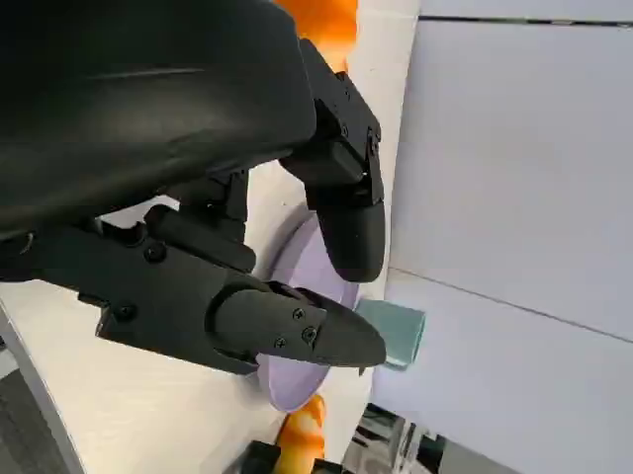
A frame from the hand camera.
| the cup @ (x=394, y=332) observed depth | 541 mm |
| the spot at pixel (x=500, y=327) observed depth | 627 mm |
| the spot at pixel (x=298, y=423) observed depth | 416 mm |
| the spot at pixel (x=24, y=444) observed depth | 827 mm |
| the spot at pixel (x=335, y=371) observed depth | 569 mm |
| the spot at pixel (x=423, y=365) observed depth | 752 mm |
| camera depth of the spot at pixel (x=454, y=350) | 695 mm |
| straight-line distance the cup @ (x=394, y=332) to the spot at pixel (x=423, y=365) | 259 mm |
